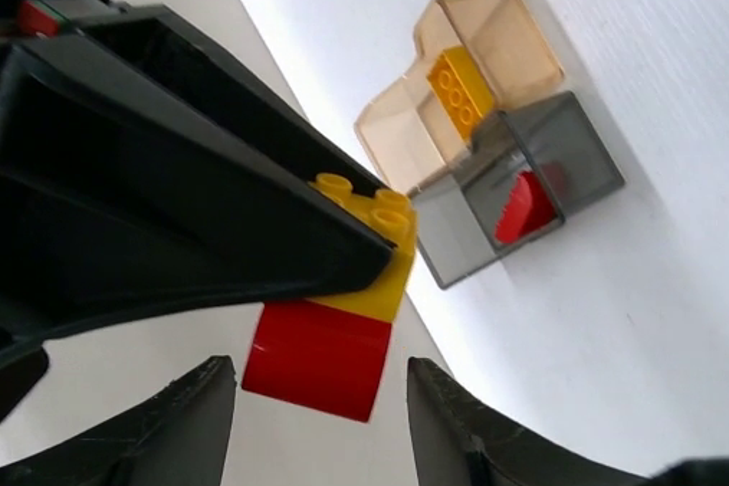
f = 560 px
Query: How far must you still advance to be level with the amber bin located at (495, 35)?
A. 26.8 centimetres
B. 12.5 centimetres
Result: A.
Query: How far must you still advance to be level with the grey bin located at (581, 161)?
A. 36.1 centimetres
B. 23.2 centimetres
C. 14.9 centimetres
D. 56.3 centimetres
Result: B.
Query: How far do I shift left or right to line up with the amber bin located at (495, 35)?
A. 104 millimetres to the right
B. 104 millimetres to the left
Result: A.
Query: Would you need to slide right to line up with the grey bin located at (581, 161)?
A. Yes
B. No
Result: A.
